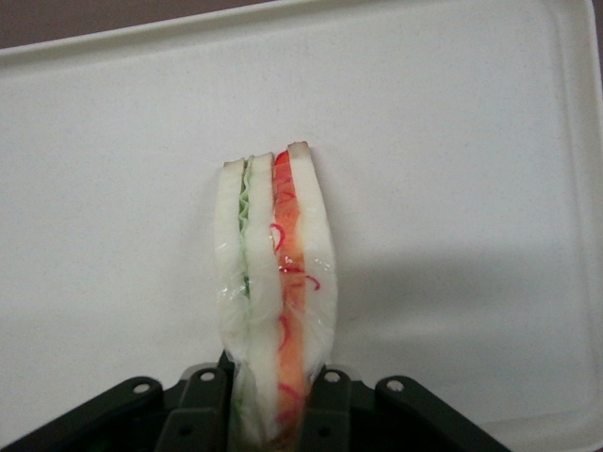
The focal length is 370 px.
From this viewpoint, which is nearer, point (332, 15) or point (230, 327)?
point (230, 327)

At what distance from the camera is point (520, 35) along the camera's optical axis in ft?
0.644

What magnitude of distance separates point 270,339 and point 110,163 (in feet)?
0.487

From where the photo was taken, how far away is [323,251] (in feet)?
0.459

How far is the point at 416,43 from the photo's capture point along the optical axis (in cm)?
19.8

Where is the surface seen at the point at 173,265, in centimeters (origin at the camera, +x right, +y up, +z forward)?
(-7.4, -1.9, 20.8)

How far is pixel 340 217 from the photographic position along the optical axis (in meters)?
0.204

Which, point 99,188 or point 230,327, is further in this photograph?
point 99,188

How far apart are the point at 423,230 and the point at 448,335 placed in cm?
6.2

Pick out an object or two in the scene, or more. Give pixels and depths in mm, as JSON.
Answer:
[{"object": "tray", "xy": [451, 188], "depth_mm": 202}, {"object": "sandwich", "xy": [273, 273], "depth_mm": 135}]

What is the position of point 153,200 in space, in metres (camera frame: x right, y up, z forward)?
(-0.085, 0.017, 0.205)

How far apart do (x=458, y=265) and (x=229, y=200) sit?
0.131 metres

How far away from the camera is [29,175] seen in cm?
20.5

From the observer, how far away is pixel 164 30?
198 millimetres

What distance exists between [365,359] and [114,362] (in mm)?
145

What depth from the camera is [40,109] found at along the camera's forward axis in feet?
0.666

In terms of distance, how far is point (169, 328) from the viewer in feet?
0.688

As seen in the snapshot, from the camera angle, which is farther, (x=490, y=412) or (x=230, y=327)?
(x=490, y=412)
